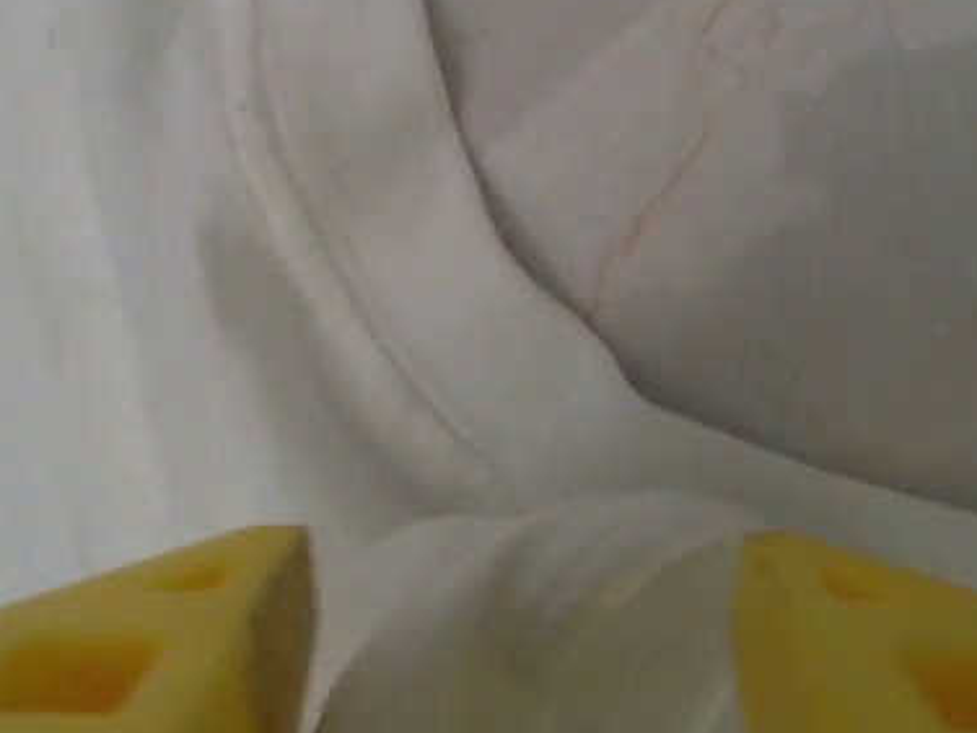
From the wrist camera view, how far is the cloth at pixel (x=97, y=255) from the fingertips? 9.0 centimetres
